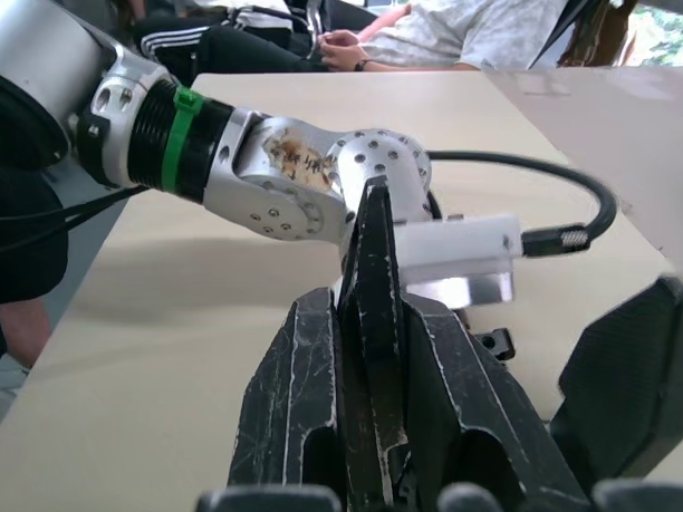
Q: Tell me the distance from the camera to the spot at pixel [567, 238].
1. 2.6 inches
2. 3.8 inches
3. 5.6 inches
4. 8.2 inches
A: 3
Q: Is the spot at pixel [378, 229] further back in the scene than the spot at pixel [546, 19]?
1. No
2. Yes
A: 1
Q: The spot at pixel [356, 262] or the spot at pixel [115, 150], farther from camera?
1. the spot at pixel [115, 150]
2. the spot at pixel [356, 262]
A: 1
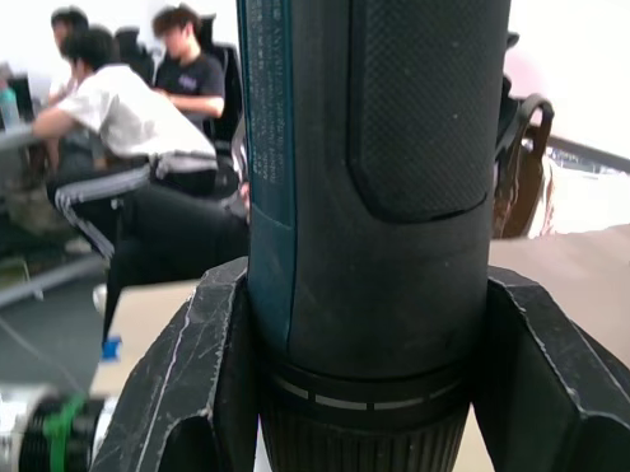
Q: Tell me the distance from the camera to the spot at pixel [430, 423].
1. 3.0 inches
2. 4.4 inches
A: 1
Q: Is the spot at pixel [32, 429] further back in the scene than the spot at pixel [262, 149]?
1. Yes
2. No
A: 1
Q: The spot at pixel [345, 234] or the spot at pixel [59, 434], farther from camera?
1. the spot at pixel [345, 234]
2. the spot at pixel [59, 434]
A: 2
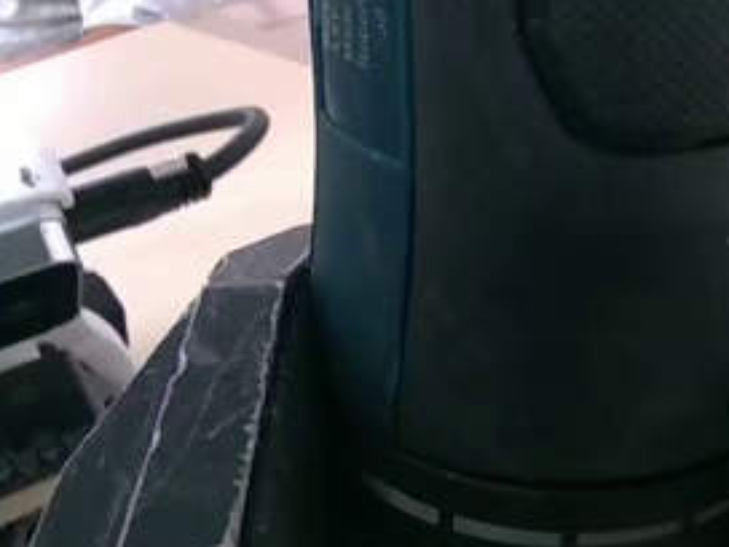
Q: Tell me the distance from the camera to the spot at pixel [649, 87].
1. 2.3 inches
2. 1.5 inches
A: 1
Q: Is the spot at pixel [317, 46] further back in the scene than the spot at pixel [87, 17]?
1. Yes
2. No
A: 2
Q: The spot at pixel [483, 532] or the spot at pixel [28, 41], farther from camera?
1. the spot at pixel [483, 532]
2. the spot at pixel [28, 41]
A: 2
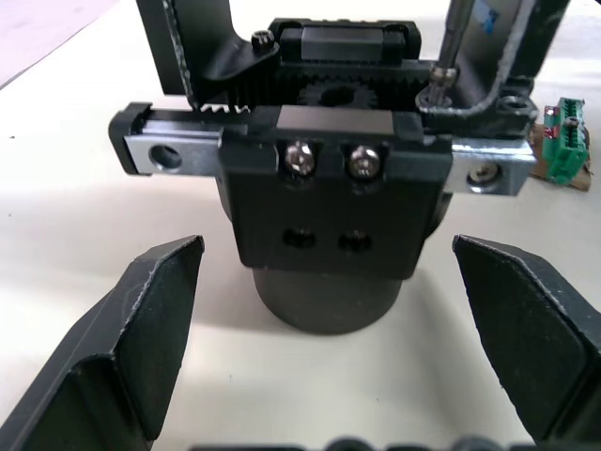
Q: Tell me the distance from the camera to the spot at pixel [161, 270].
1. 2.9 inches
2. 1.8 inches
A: 1
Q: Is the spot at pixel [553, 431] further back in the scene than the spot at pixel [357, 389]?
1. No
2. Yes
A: 1
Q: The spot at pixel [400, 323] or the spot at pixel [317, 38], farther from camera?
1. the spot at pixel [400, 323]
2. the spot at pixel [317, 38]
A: 1
